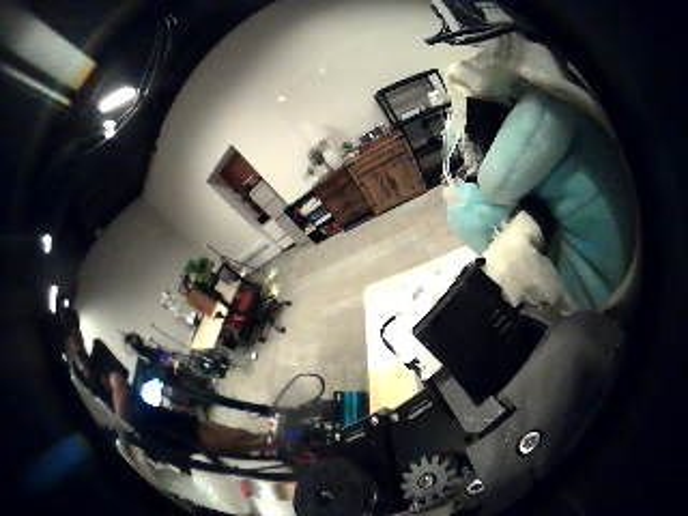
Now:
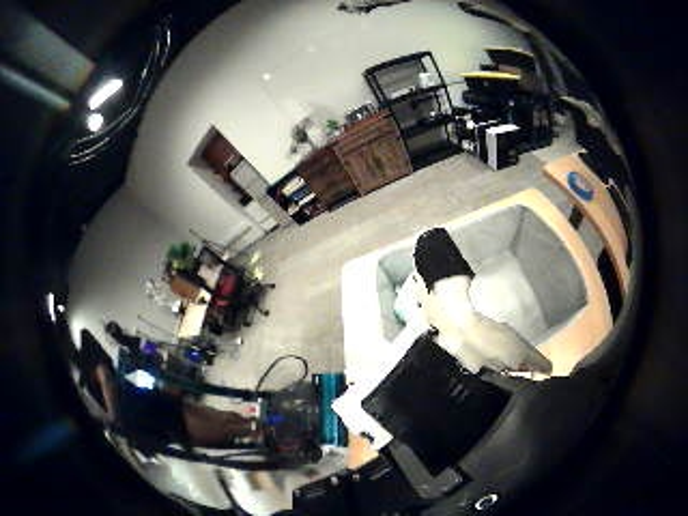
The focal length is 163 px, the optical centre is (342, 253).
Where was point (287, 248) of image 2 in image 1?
[303, 266]
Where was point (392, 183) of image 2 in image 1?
[407, 203]
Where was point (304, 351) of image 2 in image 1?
[321, 369]
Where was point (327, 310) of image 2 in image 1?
[344, 329]
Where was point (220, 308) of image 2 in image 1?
[236, 323]
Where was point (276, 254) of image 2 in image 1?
[293, 272]
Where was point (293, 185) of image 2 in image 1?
[310, 205]
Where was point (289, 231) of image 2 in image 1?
[305, 249]
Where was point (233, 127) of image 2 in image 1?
[251, 148]
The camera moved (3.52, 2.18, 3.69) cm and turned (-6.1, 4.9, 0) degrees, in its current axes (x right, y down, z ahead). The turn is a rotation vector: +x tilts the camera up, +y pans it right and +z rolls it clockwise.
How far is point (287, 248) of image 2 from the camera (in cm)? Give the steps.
Same point in image 1: (303, 266)
Lens distortion: small
With the camera's turn undone = (303, 266) rotated by (6.1, -4.9, 0) degrees = (288, 249)
Shift in x = 288 − 287 = 1 px, too small to triangulate
Depth by eye ≈ 260.2 cm
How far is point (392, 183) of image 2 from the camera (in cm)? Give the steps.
Same point in image 1: (407, 203)
Lens distortion: small
With the camera's turn undone = (407, 203) rotated by (6.1, -4.9, 0) degrees = (393, 185)
Shift in y = 185 − 183 = 2 px, too small to triangulate
Depth by eye ≈ 212.4 cm
